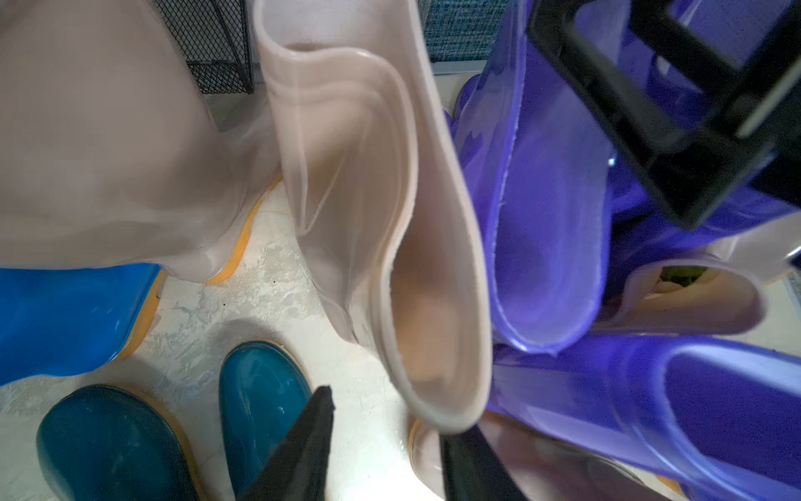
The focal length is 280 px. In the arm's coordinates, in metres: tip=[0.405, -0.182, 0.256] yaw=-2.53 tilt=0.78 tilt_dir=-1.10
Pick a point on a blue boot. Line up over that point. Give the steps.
Blue boot: pixel (109, 449)
Spot straight below the gripper: (358, 356)
Error right in the image ≈ -0.207 m
Error up in the image ≈ -0.065 m
Image right, in the arm's axes = (cos(yaw), sin(yaw)) = (cos(-2.53), sin(-2.53)) = (-0.819, -0.574)
Image up, in the arm's axes = (-sin(yaw), cos(yaw)) = (0.574, -0.819)
Move = error right × image right + error up × image up = -0.207 × (-0.819, -0.574) + (-0.065) × (0.574, -0.819) = (0.132, 0.172) m
Target = tip + move = (0.405, -0.182) + (0.132, 0.172) = (0.537, -0.010) m
Length of the move = √(0.132² + 0.172²) = 0.217 m
Lined up before moving (within 0.02 m)? 0.217 ≥ 0.02, so no
